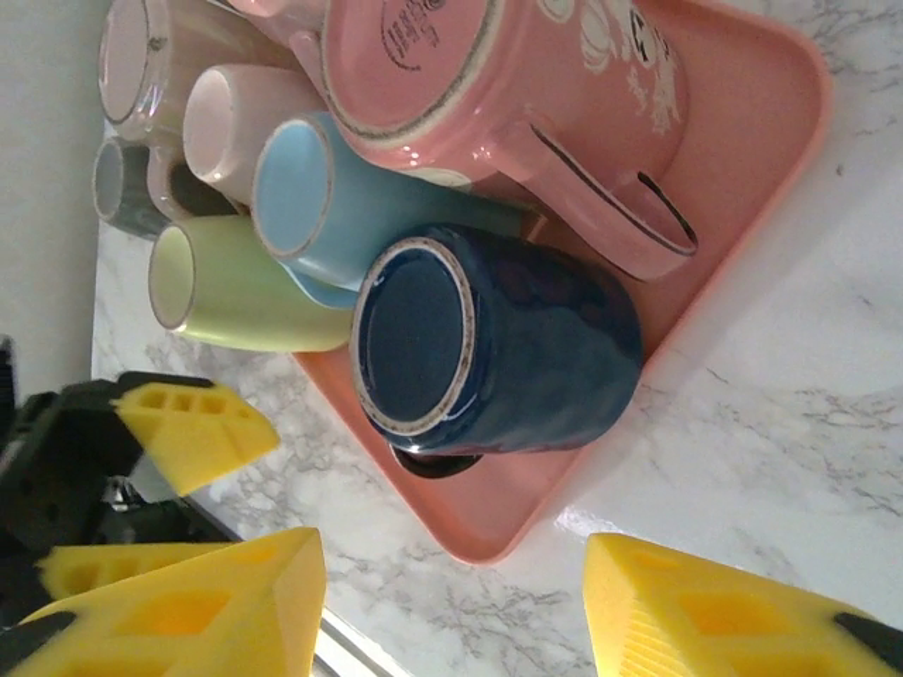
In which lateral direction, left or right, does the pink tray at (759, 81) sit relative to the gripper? right
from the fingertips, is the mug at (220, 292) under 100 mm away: no
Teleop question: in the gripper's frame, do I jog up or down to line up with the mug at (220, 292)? down
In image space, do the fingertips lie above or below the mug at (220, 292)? below
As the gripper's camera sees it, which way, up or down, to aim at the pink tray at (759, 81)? up
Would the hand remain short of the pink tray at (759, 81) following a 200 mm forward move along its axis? no
